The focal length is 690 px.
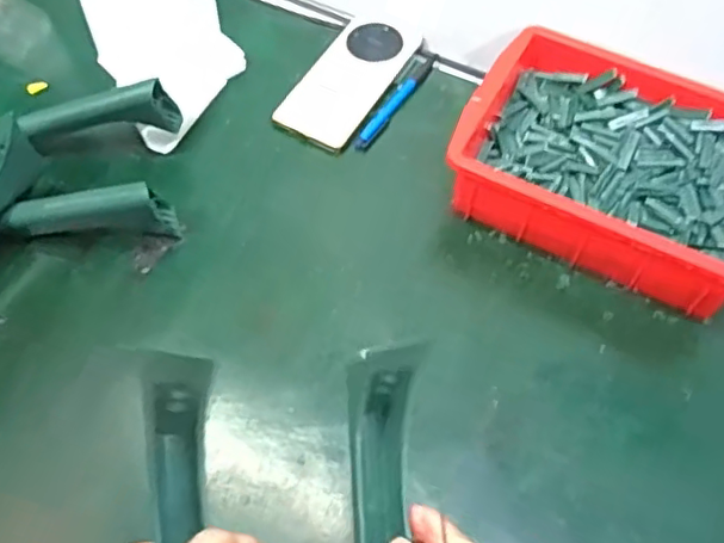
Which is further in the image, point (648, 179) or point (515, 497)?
point (648, 179)

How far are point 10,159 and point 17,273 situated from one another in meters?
0.092

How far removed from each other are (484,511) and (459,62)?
16.30 inches

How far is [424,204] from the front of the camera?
1.923 ft

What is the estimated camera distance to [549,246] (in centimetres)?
55.4

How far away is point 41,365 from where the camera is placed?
0.514m

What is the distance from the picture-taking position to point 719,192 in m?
0.549

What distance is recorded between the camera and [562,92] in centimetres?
60.6

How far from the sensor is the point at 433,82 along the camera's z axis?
2.147ft

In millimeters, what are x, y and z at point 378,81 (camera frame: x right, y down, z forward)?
(16, -181, 649)

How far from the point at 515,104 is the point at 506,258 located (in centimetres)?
14.6

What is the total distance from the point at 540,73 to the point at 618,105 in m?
0.074

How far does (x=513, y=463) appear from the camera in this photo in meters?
0.478

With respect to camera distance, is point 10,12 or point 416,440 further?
point 10,12

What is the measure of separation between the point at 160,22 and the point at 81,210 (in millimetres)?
230

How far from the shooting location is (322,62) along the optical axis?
65.6cm

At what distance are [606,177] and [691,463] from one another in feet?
0.756

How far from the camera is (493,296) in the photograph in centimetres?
54.3

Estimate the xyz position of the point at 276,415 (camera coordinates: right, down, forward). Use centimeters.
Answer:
(-6.1, 10.2, 49.4)

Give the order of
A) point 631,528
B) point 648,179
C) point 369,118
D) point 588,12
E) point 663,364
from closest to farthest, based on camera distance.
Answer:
point 631,528 < point 663,364 < point 648,179 < point 369,118 < point 588,12

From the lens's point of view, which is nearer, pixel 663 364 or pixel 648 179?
pixel 663 364

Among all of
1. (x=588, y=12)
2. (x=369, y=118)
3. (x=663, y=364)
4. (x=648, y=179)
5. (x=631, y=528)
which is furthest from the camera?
(x=588, y=12)

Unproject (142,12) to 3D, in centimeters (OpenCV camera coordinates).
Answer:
(-20.9, -24.7, 65.2)
